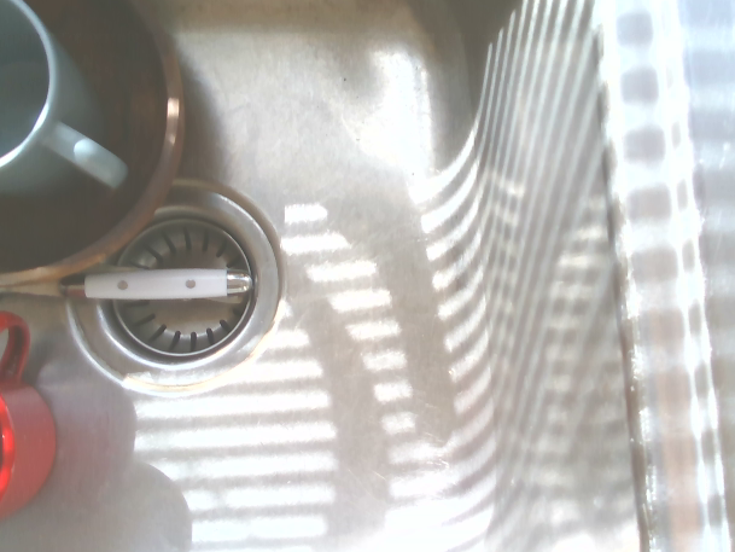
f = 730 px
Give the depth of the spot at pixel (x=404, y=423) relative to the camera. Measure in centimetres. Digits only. 40.4
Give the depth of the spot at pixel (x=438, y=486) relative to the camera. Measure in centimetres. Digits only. 40.2
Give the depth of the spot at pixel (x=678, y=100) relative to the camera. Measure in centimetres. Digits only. 21.4
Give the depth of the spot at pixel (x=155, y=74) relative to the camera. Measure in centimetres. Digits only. 38.2
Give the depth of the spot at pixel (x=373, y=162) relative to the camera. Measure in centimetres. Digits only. 41.3
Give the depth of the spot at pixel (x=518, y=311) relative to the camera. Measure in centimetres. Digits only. 34.6
